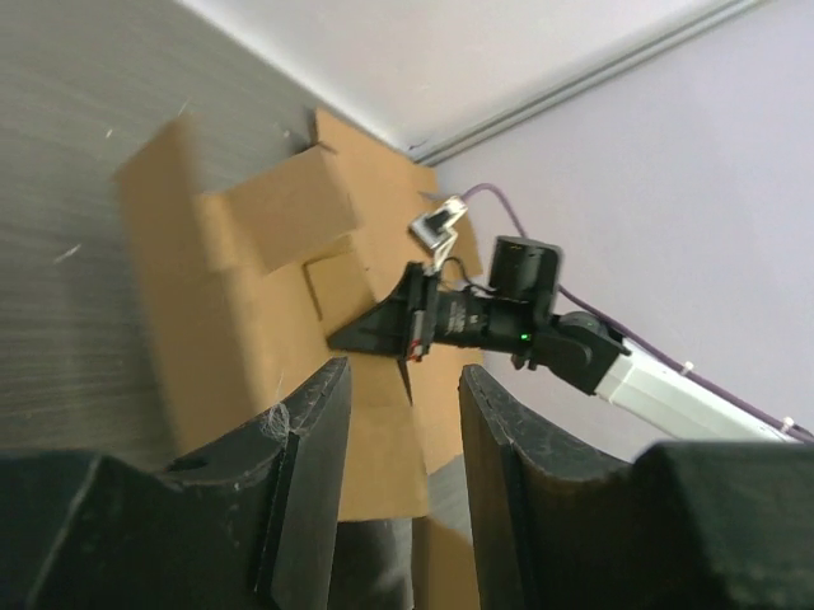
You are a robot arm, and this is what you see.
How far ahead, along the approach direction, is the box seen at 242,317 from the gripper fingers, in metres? 0.035 metres
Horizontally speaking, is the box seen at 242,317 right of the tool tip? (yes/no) No
